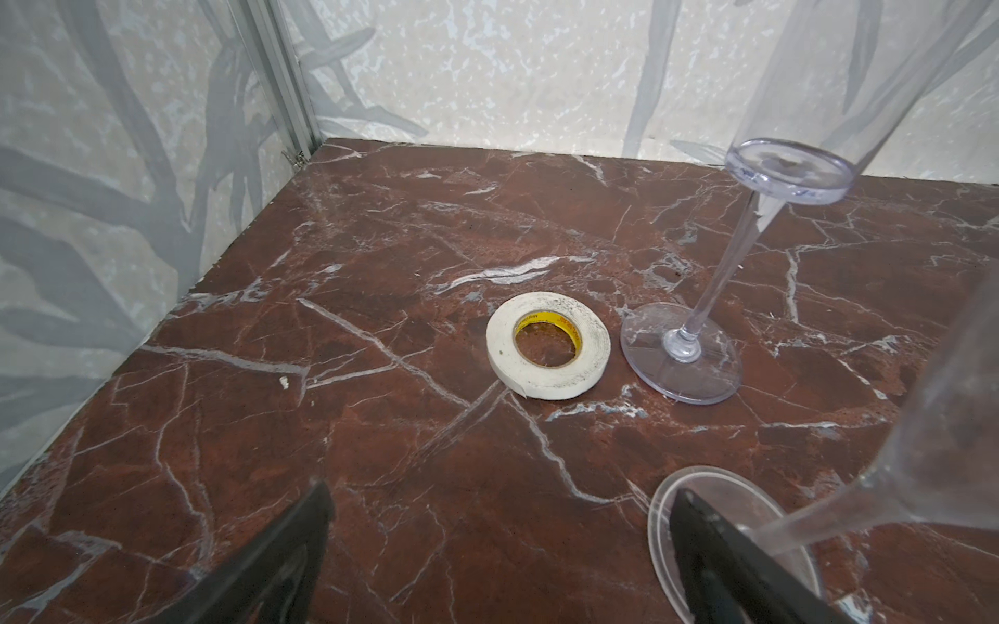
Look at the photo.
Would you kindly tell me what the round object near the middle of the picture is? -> A roll of white tape
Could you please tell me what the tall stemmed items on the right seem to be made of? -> They seem to be made of clear plastic or glass.
In gripper-forward terms, how far away is the tape roll located at (549, 346) from the tips in centimeters? Answer in JSON. -> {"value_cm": 12.4}
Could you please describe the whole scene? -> A dark red, marble-patterned surface with pale veins holds a white ring-shaped item and two clear, stemmed vessels on round bases. Behind it and to the left are pale panels with grey branch-like patterns. The blurry dark tips of a gripper show at the bottom edge.
How far to the left or right of where the gripper is pointing is the tape roll located at (549, 346) in centimeters? Answer in JSON. Count right as positive. -> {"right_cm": 3.5}
